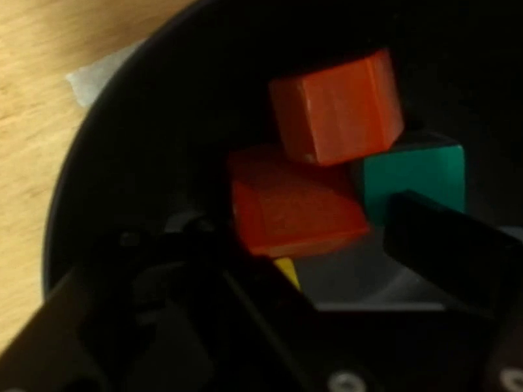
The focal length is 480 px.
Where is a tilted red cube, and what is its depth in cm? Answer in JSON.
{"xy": [340, 112], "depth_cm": 13.4}
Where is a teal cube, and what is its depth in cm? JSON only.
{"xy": [415, 173], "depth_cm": 14.2}
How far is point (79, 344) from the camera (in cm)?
8.3
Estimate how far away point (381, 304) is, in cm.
19.2
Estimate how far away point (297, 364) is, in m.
0.07
